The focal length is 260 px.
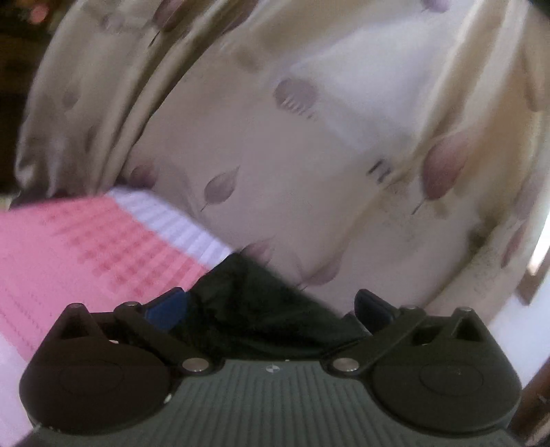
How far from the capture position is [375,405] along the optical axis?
4.2cm

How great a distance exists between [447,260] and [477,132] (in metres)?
0.261

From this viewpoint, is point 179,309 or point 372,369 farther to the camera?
point 179,309

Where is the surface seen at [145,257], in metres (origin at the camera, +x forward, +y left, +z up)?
(0.313, 0.169, -0.034)

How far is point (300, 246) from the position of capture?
48.8 cm

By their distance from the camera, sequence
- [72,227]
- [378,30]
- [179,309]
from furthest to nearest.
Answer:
[378,30] → [72,227] → [179,309]

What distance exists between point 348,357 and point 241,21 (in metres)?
0.471

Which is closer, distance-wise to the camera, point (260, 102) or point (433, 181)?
point (433, 181)

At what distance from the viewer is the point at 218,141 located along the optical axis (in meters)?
0.452

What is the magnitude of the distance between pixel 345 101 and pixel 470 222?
0.345 metres

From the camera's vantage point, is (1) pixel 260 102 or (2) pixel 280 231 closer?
(1) pixel 260 102

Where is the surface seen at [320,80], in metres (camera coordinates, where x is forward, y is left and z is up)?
(0.407, -0.087, 0.275)

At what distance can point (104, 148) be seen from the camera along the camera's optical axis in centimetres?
40.7

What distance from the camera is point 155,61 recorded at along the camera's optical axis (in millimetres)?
367

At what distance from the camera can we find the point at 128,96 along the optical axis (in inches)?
15.01

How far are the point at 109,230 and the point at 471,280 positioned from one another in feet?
2.121

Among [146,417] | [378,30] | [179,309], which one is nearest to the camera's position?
[146,417]

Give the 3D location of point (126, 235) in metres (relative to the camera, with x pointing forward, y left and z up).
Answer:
(0.322, 0.206, -0.005)

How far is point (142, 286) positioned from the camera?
0.264 metres

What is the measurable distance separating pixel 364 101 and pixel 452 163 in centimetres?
19.3

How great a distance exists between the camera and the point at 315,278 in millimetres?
481

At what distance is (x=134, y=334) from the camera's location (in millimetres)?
70

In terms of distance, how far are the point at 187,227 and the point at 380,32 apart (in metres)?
0.545
